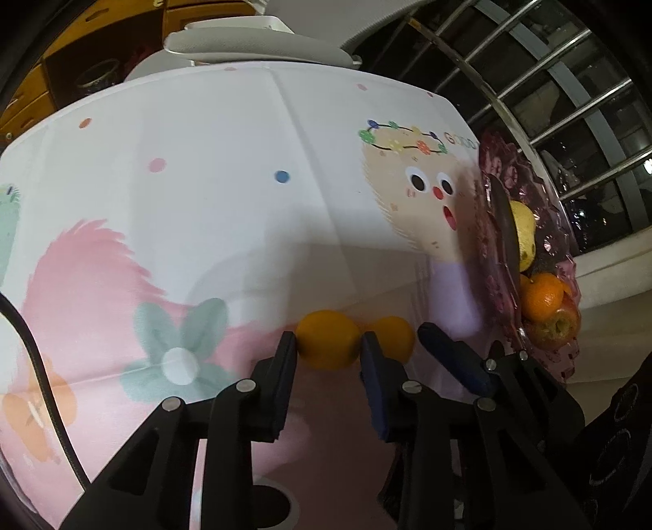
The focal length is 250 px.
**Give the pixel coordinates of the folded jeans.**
I can't tell, because I don't see any folded jeans.

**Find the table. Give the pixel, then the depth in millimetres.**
(228, 171), 148 mm

